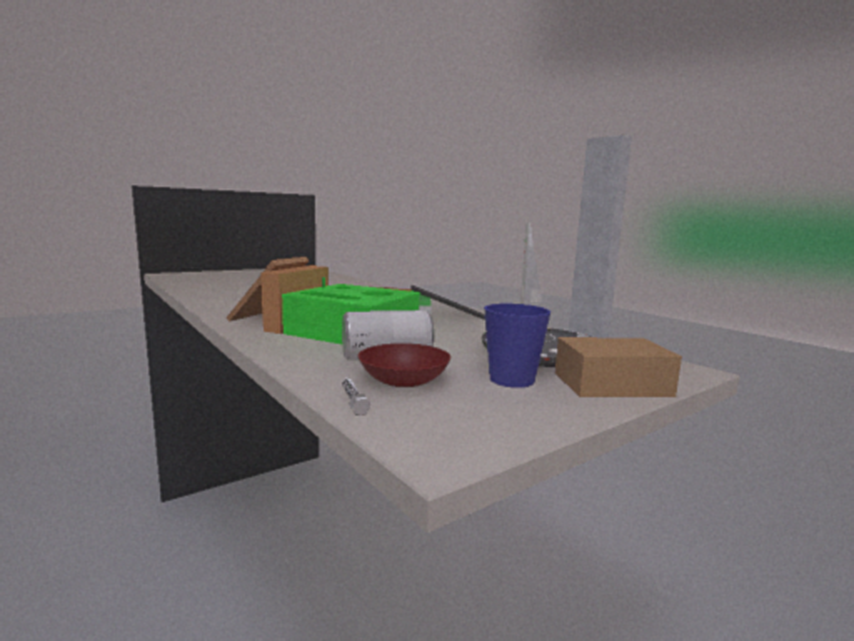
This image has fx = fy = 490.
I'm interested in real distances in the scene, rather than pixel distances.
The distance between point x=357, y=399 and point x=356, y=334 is 17.0 cm.
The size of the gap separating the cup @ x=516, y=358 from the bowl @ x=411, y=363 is 4.7 cm.
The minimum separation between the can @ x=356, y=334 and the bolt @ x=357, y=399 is 9.3 cm.
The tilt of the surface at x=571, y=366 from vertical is 0 degrees.
